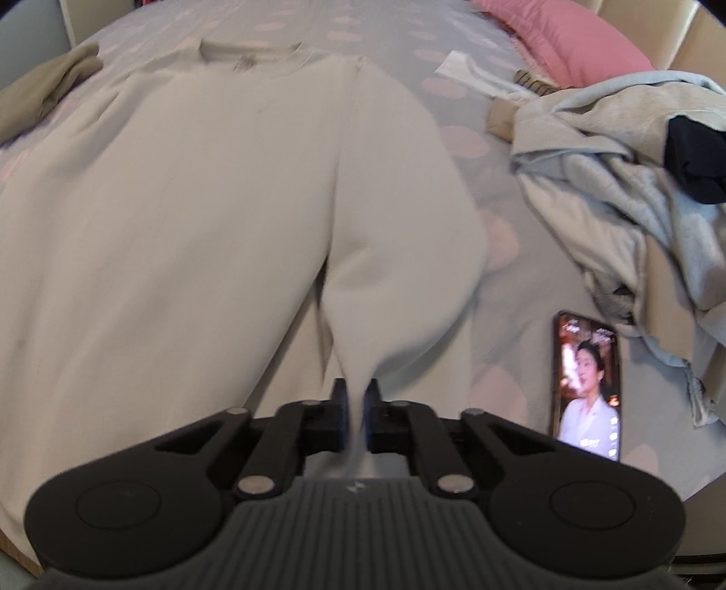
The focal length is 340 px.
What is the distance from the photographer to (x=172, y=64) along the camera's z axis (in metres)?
0.361

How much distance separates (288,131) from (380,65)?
0.242 meters

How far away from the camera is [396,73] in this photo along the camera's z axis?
1.340ft

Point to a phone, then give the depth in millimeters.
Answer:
(587, 386), 203 millimeters

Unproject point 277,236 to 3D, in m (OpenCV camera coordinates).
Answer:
(-0.061, -0.051, 0.243)

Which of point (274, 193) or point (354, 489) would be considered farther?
point (274, 193)

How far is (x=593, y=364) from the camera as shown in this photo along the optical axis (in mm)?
212

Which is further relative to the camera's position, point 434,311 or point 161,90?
point 161,90

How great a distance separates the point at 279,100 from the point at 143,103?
0.208 m

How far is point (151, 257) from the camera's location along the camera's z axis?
22.3cm

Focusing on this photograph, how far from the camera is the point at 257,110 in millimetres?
327

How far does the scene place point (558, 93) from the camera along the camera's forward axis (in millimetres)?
361

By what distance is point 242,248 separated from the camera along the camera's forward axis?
0.235 meters

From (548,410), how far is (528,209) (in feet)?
0.633

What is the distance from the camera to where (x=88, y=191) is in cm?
25.1

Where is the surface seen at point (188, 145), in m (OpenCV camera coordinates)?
(-0.177, -0.166, 0.289)

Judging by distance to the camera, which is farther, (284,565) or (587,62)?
(587,62)

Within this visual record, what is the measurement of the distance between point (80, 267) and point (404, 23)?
0.798 m
